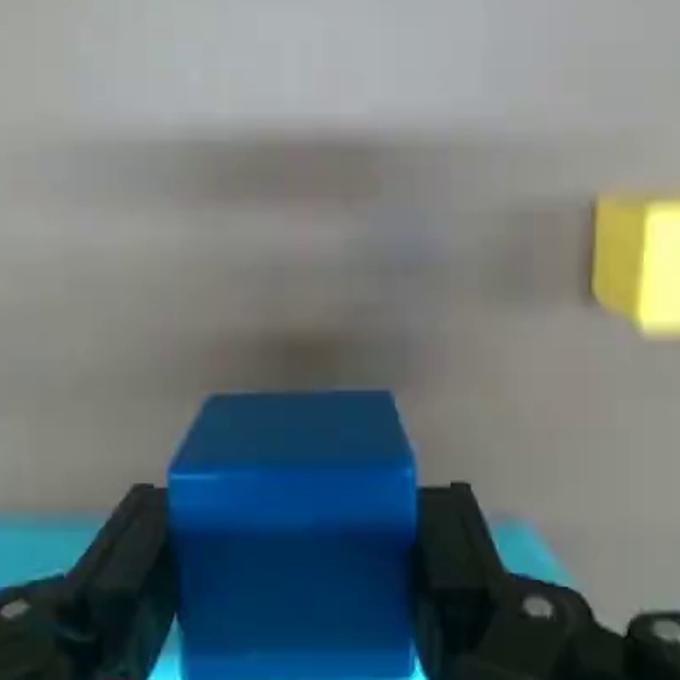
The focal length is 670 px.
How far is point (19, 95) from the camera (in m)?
0.279
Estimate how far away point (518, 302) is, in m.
0.316
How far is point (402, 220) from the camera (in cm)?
30.3
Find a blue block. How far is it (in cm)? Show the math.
Position in the image: (290, 532)
Opposite edges: (174, 543), (415, 534)
Size in pixels = sqrt((415 - 174)**2 + (543 - 534)**2) = 241 px
Actual size ~ 4.3 cm
Depth = focal length * actual size / size in pixels = 670 * 4.3 / 241 = 12.0 cm
